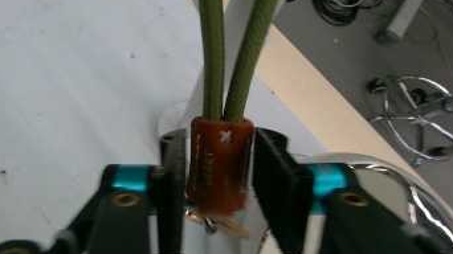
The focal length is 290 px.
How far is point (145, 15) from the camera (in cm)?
30.2
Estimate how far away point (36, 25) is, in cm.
27.6
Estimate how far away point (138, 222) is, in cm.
6.1
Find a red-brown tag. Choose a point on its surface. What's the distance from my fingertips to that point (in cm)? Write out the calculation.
Where the fingertips would meet: at (213, 159), depth ~ 11.2 cm
Red-brown tag: at (220, 138), depth ~ 9.2 cm
Forward = object depth - fingertip depth = 9.2 - 11.2 = -2.0 cm
Right of the fingertips ~ 0.1 cm
Down from the fingertips ~ -0.8 cm
Straight-line distance = sqrt(forward**2 + right**2 + down**2) = sqrt((-2.0)**2 + 0.1**2 + (-0.8)**2) = 2.2 cm
